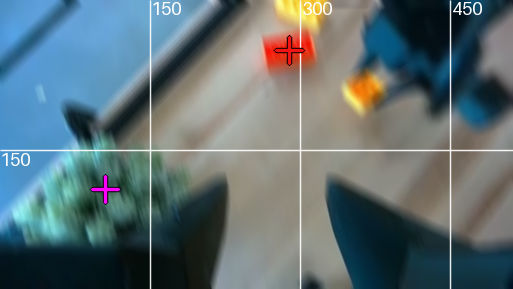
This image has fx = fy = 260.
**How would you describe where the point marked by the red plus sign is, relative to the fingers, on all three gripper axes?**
It's 3.0 cm to the right, 5.8 cm up and 26.6 cm forward.

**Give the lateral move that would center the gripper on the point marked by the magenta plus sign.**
Best guess: 13.7 cm to the left.

